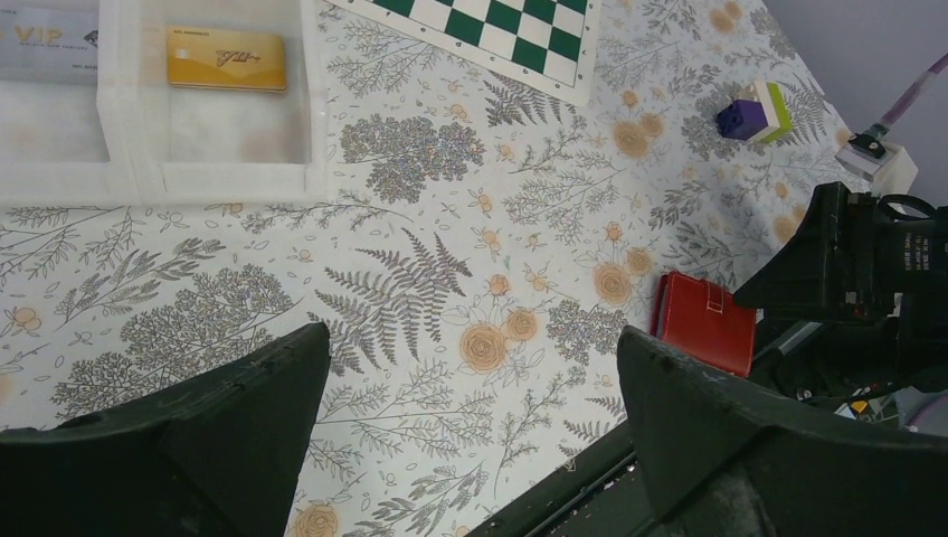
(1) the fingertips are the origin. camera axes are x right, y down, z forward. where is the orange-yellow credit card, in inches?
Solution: [-8.1, -7.6, 9.2]
